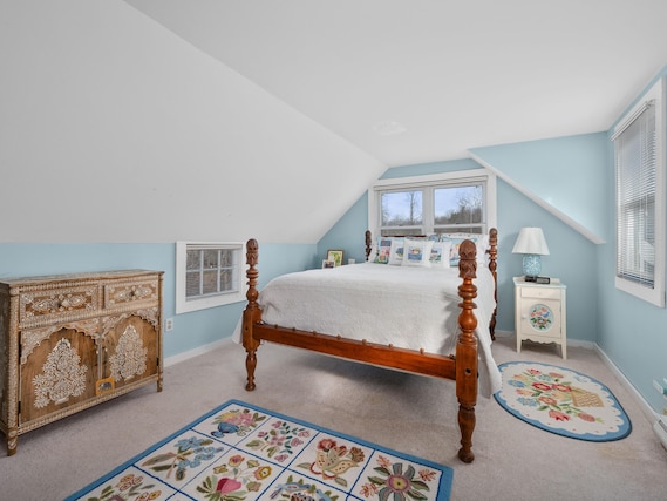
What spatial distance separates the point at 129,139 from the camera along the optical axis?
2149 millimetres

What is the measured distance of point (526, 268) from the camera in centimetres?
358

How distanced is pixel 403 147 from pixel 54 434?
153 inches

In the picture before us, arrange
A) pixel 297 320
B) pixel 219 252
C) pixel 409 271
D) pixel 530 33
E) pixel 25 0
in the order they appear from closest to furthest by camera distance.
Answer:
pixel 25 0
pixel 530 33
pixel 297 320
pixel 409 271
pixel 219 252

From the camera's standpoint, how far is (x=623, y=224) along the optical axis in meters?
2.73

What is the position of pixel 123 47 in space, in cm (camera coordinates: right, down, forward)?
(-111, -107, 175)

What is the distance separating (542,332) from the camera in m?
3.23

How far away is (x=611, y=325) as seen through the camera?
9.68 ft

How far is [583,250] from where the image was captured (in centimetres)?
354

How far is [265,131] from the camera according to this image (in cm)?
284

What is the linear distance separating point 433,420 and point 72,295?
95.8 inches

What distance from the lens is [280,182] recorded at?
351 cm

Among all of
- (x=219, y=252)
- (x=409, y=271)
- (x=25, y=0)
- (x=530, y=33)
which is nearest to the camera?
(x=25, y=0)

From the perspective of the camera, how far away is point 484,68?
2125 millimetres

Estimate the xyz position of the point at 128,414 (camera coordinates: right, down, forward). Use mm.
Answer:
(-1371, 1099, 2217)

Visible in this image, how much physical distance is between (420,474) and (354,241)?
3.59 m

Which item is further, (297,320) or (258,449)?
(297,320)

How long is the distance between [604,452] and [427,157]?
11.2ft

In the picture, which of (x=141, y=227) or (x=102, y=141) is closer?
(x=102, y=141)

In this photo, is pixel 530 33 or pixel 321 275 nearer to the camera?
pixel 530 33

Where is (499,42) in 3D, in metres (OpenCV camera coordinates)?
(0.97, -1.21, 1.85)

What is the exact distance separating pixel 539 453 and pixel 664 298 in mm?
1249

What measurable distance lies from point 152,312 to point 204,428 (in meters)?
0.97
